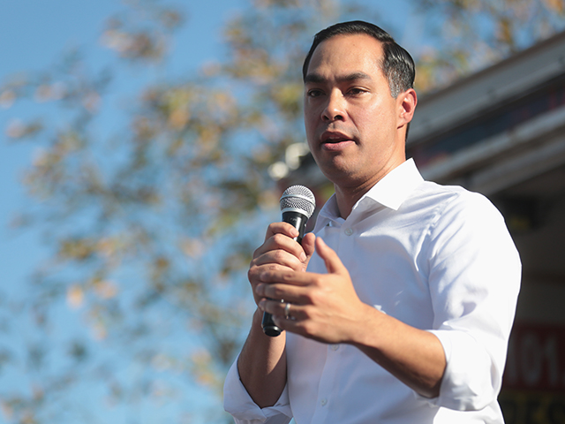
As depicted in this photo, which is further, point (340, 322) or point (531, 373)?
point (531, 373)

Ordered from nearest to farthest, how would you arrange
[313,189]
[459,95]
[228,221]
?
[459,95], [313,189], [228,221]

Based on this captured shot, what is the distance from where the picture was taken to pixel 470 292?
2591 mm

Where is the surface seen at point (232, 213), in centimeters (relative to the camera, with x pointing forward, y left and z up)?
(1871, 69, -2)

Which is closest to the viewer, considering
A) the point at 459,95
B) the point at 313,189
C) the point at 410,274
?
the point at 410,274

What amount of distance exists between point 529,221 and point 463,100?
64.0 inches

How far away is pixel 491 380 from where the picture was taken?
253 cm

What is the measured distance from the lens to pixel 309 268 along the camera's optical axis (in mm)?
3771

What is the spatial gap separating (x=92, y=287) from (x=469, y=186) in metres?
10.8

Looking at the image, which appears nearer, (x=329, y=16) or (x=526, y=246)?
(x=526, y=246)

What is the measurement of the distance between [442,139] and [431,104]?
267 millimetres

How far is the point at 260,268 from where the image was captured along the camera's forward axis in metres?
2.56

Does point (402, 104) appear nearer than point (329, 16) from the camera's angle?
Yes

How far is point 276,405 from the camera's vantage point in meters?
3.42

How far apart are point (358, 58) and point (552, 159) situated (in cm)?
376

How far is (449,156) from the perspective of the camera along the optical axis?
25.6ft

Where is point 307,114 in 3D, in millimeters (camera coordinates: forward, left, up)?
(3407, -63, 244)

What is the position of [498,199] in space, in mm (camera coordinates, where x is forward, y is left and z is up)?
(8393, -1329, 79)

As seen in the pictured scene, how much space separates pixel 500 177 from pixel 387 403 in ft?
15.4

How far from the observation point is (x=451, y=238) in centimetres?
280

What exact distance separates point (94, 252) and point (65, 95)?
84.6 inches

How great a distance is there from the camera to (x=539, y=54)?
6.98 meters

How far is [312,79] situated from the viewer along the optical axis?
3.33 metres
